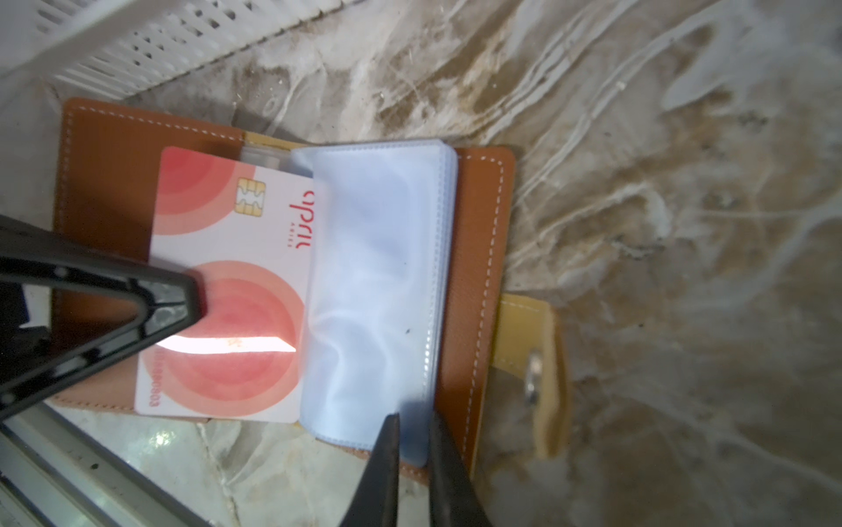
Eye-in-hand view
[INFO] required vertical TCP shift to the open card holder @ (474, 255), wrist frame: 4.8 cm up
[INFO] lateral correction for the open card holder @ (474, 255): 2.0 cm right
[INFO] depth at the open card holder @ (474, 255): 9.1 cm
